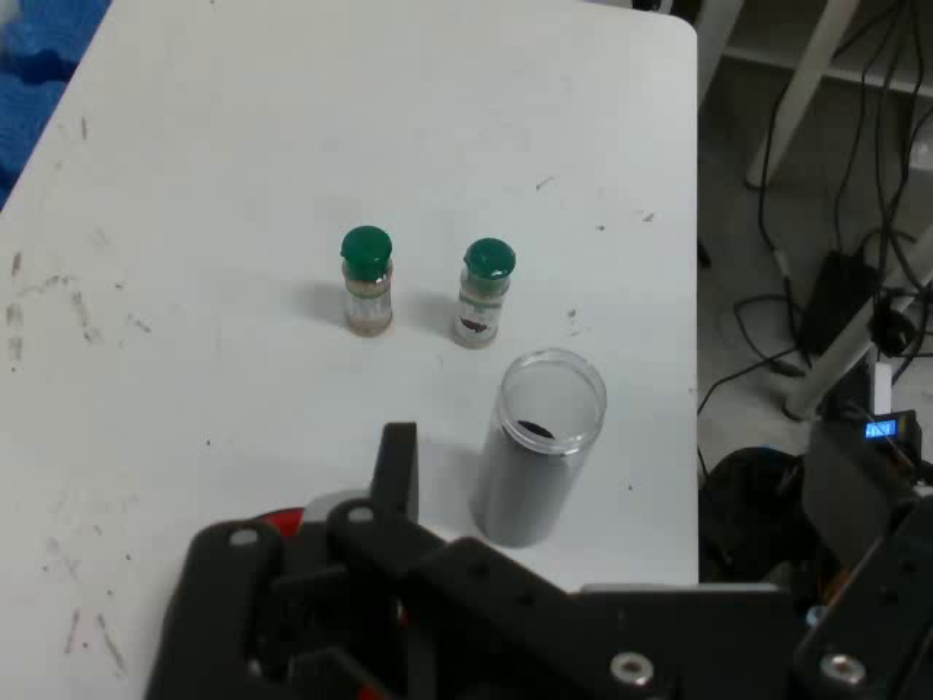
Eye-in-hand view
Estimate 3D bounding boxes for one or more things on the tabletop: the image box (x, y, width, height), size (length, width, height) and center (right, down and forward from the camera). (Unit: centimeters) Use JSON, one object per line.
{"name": "clear plastic container", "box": [471, 349, 135, 198], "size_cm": [6.7, 6.0, 17.5], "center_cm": [4.1, 7.3, 57.8]}
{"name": "green-capped spice jar", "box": [341, 226, 51, 111], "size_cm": [3.6, 3.5, 10.0], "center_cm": [-7.5, -4.8, 68.0]}
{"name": "green-capped spice jar", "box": [453, 238, 63, 111], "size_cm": [3.9, 3.6, 10.3], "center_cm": [1.2, -3.7, 68.1]}

